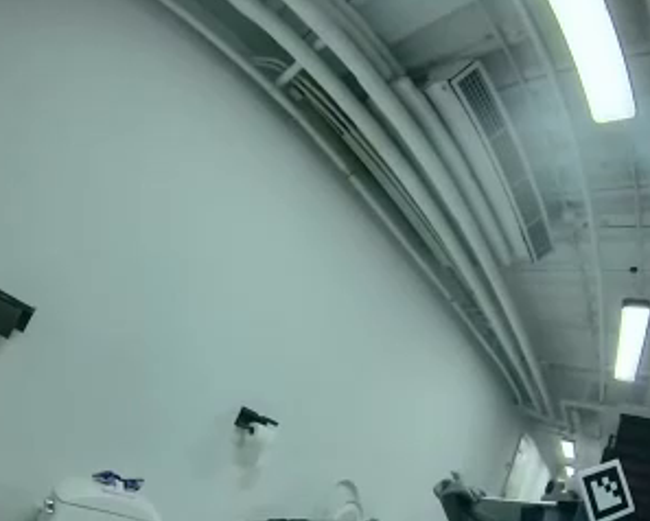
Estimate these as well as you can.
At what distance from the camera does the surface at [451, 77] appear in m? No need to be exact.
Around 1.4 m.

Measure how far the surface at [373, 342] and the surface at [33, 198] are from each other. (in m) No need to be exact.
Around 1.9 m.

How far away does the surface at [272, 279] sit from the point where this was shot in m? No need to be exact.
Around 1.6 m.

